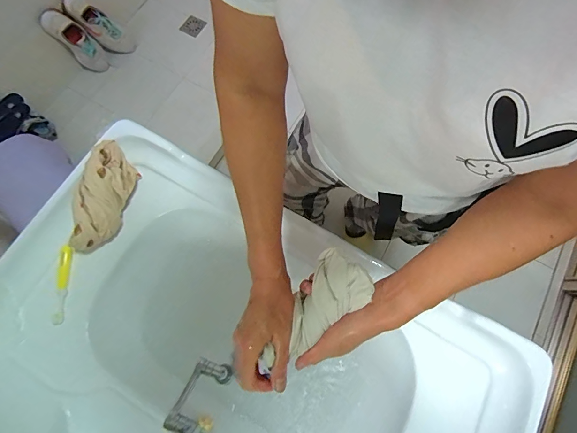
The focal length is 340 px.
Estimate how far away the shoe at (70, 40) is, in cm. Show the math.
Edges: (44, 10), (106, 71)
Real size parallel to the image plane: about 36.0 cm
Size in the image = sqrt((106 - 44)^2 + (71 - 10)^2) = 87 px
Depth = focal length * real size / size in the image = 340 * 36.0 / 87 = 140.7 cm
